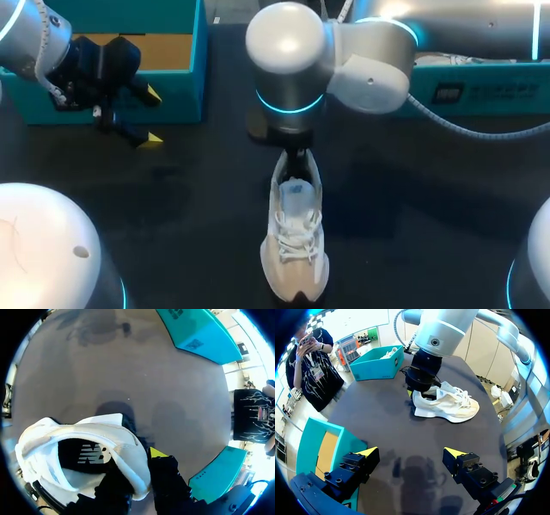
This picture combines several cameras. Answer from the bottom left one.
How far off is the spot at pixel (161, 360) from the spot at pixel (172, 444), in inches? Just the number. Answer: 7.5
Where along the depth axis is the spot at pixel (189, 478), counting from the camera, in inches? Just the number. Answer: 8.7
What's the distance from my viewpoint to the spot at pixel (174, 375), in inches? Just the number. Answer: 7.2
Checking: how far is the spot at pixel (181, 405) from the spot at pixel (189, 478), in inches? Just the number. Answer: 9.8
